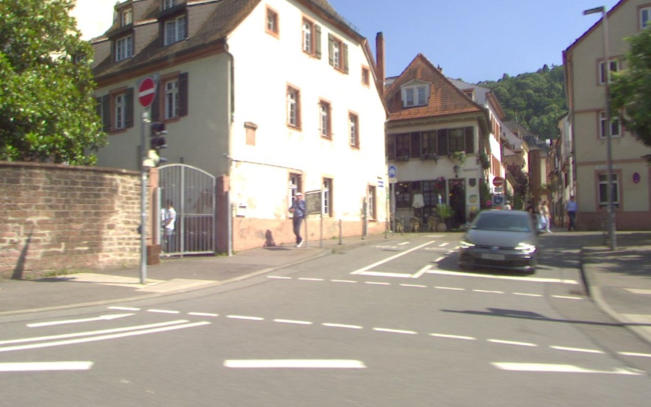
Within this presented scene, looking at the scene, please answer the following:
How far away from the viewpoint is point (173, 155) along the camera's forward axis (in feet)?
57.3

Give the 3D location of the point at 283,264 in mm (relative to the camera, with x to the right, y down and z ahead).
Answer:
(-1069, 1479, 12851)

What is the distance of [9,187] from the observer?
10.4 meters

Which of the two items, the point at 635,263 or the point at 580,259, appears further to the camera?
the point at 580,259

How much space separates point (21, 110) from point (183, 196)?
4829 mm

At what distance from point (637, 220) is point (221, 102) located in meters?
23.8

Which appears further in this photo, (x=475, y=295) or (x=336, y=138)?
(x=336, y=138)

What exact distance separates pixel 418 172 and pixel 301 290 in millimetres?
23779

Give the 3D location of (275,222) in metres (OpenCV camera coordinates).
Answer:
(-1.80, 0.66, 18.02)

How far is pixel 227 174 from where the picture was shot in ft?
52.9

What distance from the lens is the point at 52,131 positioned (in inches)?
511

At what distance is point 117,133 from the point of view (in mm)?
19081

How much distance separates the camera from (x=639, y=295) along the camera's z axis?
10.3m

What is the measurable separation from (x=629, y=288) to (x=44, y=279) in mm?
12002

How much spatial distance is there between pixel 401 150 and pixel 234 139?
18601 millimetres

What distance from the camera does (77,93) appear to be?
13.8 metres

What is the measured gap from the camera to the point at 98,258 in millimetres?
11709

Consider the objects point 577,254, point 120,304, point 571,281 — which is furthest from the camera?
point 577,254

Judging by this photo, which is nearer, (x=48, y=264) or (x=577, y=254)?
(x=48, y=264)

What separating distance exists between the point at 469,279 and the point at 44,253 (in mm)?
9604

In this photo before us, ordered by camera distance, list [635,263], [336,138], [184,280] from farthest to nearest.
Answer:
[336,138], [635,263], [184,280]

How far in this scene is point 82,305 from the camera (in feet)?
25.7

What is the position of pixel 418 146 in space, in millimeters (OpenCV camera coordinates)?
(5668, -3353, 32447)
